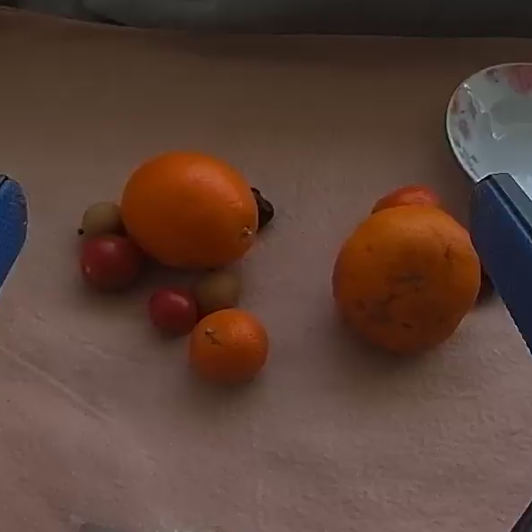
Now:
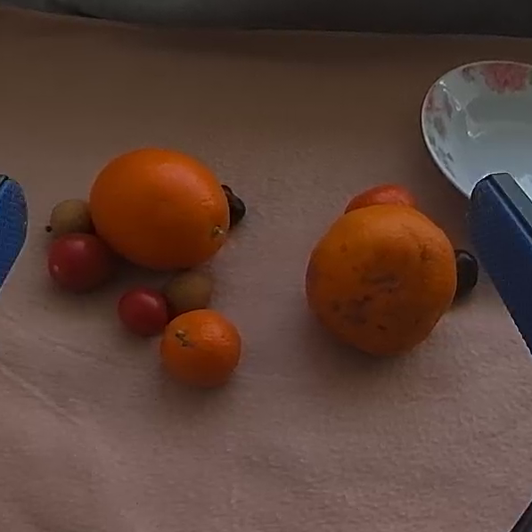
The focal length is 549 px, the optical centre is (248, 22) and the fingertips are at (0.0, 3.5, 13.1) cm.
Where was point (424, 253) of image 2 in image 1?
[448, 252]
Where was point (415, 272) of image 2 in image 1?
[440, 271]
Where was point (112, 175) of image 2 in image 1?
[142, 179]
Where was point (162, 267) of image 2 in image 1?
[190, 267]
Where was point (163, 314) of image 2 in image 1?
[192, 313]
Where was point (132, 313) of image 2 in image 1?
[161, 312]
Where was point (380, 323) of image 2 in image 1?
[405, 321]
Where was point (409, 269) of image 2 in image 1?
[434, 268]
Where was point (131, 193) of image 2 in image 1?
[160, 196]
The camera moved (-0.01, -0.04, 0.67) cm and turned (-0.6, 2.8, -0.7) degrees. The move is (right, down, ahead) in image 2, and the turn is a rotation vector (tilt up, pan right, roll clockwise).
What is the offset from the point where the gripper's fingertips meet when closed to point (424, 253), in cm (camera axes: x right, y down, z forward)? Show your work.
In image 1: (448, 252)
Lens distortion: too large to triangulate
Depth by eye ~ 22.5 cm
Right of the camera ~ 8.0 cm
Down from the camera ~ 10.5 cm
Offset = (right, down, depth) - fingertips = (8.0, 10.5, 22.5) - (0.0, 3.5, 13.1) = (8.0, 7.0, 9.4) cm
Is that point where the fingertips would close? no
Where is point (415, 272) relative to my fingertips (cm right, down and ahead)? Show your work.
In image 1: (440, 271)
Lens distortion: too large to triangulate
Depth by eye ~ 22.0 cm
Right of the camera ~ 7.5 cm
Down from the camera ~ 11.2 cm
Offset = (right, down, depth) - fingertips = (7.5, 11.2, 22.0) - (0.0, 3.5, 13.1) = (7.5, 7.7, 8.9) cm
Is that point where the fingertips would close? no
